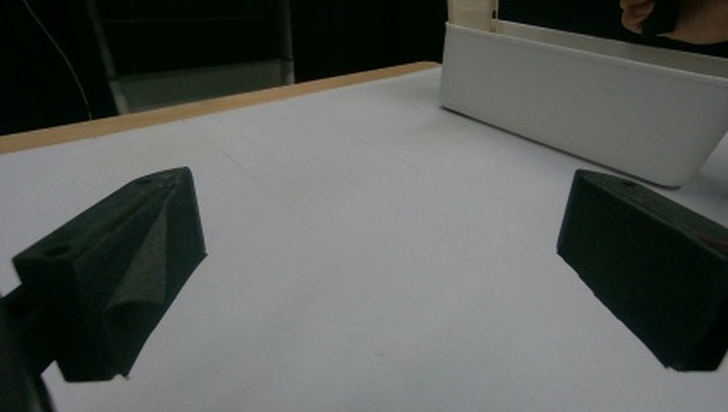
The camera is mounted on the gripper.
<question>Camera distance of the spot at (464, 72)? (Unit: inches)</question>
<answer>16</answer>
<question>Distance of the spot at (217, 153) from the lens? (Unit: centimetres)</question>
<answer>33</answer>
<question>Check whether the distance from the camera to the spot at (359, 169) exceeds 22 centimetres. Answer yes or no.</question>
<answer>Yes.</answer>
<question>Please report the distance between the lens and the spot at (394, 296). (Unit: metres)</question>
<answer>0.21</answer>
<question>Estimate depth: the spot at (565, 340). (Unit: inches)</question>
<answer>7</answer>
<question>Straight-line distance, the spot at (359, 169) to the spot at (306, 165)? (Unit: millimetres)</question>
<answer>47</answer>
